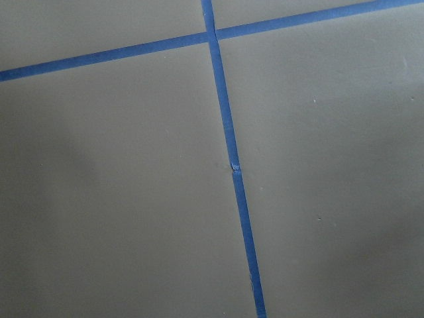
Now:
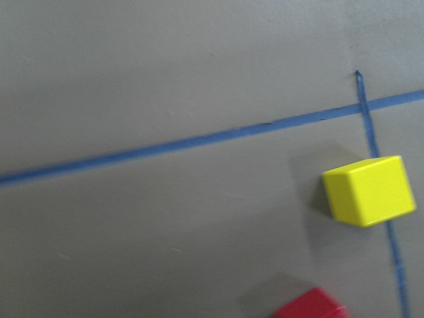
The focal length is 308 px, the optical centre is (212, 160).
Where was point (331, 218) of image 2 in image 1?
out of view
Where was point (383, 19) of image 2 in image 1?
out of view
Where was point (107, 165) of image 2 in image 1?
[353, 17]
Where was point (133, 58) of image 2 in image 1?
out of view
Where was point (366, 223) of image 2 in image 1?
out of view
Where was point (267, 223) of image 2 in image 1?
out of view
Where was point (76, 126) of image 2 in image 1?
out of view
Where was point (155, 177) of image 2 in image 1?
[396, 31]
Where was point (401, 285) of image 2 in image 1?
out of view
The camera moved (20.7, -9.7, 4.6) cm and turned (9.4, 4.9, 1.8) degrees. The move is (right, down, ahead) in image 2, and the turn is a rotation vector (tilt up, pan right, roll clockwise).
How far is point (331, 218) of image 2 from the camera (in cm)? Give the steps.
Match in image 1: out of view, so can't triangulate
Depth ≈ 30.6 cm
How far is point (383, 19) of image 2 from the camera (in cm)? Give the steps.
Match in image 1: out of view, so can't triangulate
Depth ≈ 32.4 cm
